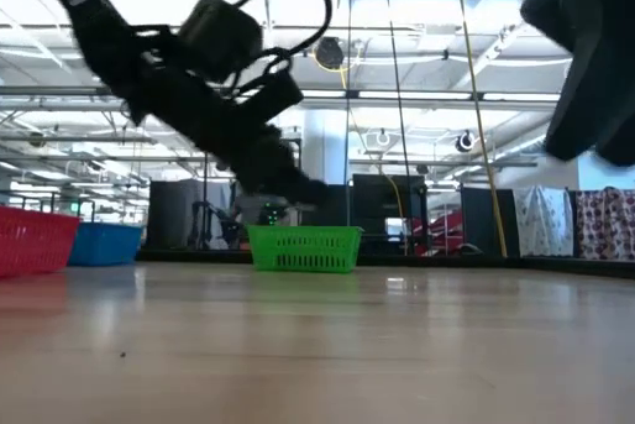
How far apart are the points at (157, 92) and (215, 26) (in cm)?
8.5
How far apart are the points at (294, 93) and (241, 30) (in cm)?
8.3
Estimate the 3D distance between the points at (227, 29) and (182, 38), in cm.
5.1
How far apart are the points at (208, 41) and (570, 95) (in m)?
0.307
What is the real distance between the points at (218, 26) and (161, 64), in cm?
9.3
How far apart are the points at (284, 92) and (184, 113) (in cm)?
9.7
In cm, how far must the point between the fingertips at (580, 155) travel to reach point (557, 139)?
1.5
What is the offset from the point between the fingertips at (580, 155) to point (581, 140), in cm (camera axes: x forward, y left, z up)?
1.2, -1.0, 0.8
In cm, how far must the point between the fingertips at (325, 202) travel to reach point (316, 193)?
1.8
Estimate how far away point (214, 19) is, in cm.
39.0
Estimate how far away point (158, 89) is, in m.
0.377
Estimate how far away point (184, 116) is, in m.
0.383
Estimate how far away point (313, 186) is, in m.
0.415
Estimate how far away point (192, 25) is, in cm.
40.7
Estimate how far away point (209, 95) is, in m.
0.389
